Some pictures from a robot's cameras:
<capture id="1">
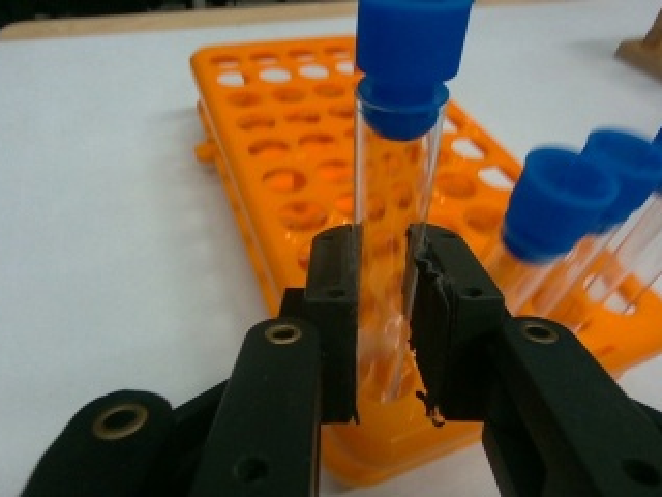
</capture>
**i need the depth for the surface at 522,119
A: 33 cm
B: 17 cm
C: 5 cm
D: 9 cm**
A

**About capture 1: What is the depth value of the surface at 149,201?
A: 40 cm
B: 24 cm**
B

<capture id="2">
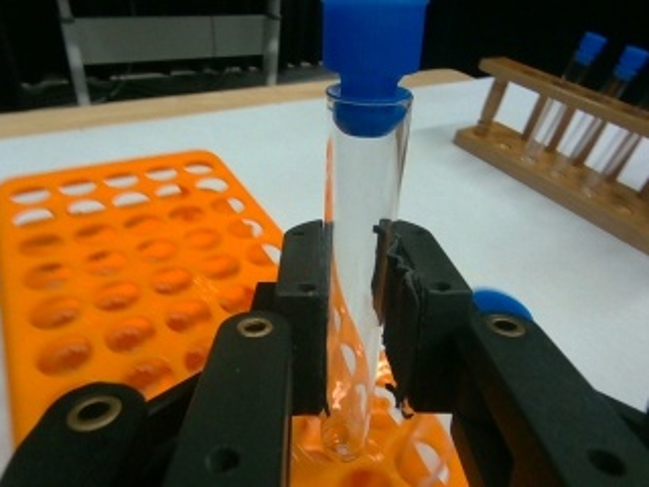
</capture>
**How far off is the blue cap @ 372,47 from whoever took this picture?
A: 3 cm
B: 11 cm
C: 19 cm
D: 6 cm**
D

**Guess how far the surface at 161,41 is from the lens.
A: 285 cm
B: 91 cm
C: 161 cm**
C

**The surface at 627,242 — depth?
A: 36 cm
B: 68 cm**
A

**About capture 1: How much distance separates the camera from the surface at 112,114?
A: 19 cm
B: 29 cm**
B

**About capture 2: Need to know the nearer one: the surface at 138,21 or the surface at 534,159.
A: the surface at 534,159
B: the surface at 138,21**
A

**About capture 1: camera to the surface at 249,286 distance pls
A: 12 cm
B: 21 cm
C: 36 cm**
B

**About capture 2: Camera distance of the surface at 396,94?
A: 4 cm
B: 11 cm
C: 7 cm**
C

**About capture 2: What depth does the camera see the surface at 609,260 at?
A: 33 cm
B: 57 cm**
A

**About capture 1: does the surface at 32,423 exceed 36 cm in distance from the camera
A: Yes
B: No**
B

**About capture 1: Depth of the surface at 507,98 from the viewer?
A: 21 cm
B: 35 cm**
B

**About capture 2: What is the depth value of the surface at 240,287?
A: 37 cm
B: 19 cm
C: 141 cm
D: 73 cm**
B

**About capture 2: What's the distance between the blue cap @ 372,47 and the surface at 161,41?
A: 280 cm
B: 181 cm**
B

